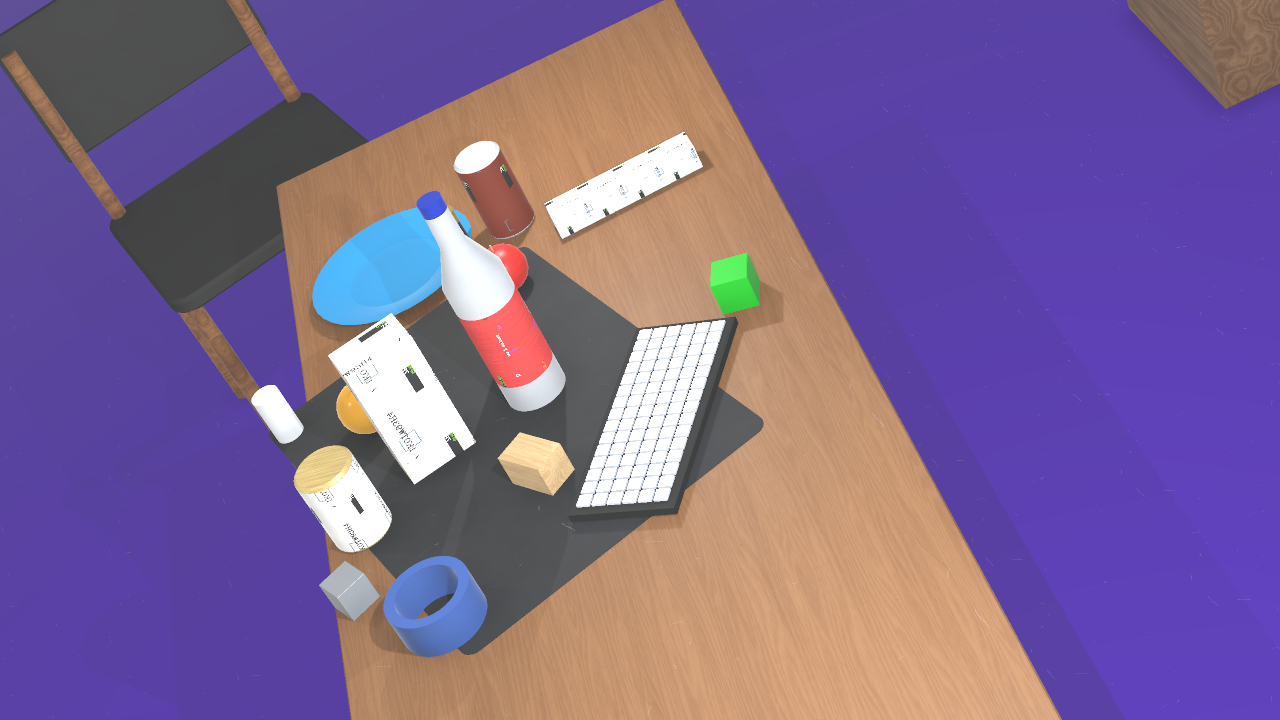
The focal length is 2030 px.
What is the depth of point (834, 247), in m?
3.55
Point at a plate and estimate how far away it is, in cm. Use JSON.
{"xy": [381, 270], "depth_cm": 277.1}
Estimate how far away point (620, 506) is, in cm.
221.2
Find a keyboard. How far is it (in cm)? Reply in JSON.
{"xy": [654, 421], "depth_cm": 229.1}
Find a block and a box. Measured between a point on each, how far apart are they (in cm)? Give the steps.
Block: at (349, 590), depth ≈ 224.8 cm
Box: at (402, 398), depth ≈ 234.1 cm
Gap in the image plane ≈ 21.6 cm
Depth gap = 234.1 − 224.8 = 9.3 cm
Distance = √(gap in the image plane² + depth gap²) = √(21.6² + 9.3²) = 23.5 cm
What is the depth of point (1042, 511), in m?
2.91
